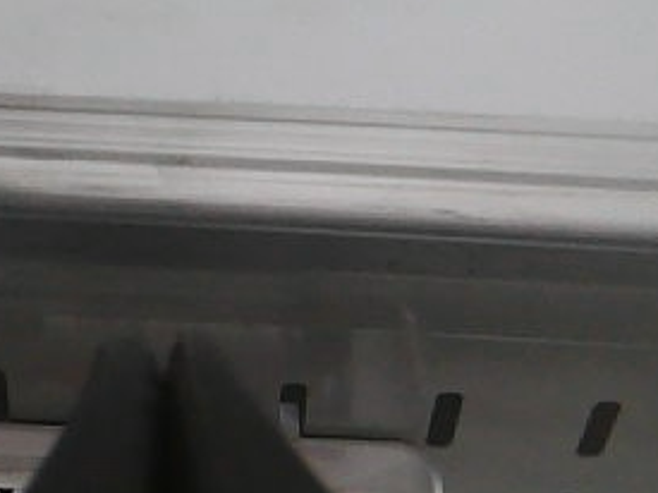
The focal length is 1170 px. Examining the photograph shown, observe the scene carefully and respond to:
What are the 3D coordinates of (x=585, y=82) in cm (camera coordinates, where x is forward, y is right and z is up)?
(20.4, 4.3, 2.8)

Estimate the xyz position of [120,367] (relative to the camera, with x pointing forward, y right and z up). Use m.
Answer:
(0.105, -0.019, -0.011)

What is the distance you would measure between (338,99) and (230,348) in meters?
0.115

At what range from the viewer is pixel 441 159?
202 millimetres

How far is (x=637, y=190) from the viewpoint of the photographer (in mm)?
204

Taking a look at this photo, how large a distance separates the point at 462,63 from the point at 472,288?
0.049 metres

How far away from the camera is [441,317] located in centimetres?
28.6

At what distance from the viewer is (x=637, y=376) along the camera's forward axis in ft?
1.012

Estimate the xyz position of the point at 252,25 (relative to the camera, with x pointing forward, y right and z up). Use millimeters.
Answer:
(199, -13, 38)

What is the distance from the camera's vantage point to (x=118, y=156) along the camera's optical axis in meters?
0.197

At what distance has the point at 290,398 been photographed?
1.056 ft

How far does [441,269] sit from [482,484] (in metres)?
0.145

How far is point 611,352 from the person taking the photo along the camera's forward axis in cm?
30.1

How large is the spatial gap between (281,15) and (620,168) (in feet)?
0.203

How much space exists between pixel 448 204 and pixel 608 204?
26mm

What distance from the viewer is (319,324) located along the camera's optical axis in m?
0.291

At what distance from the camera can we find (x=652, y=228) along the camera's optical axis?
20.5 centimetres

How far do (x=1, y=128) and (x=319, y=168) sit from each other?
0.055 meters
